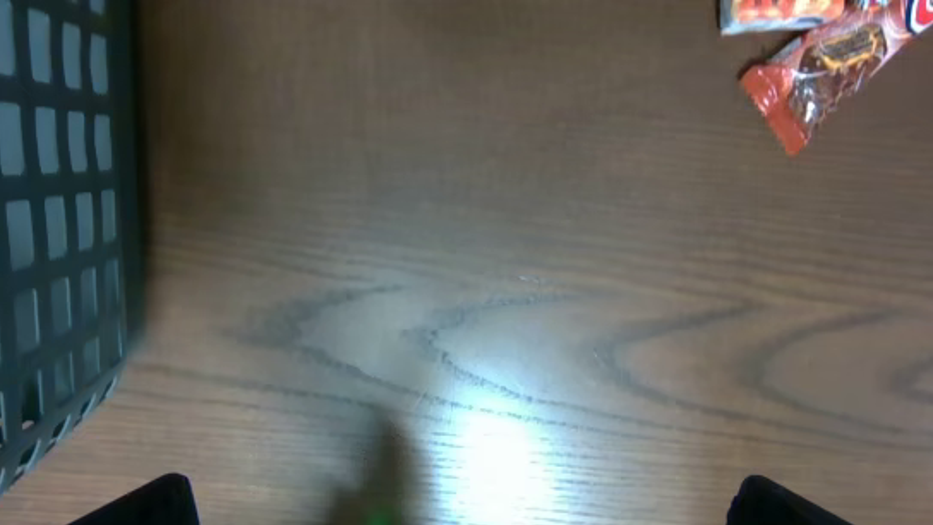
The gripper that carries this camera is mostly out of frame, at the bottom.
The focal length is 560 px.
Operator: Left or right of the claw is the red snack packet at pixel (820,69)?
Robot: right
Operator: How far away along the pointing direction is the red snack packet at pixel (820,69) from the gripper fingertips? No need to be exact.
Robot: 249 millimetres
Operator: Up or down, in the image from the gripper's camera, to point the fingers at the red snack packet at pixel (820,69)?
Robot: up
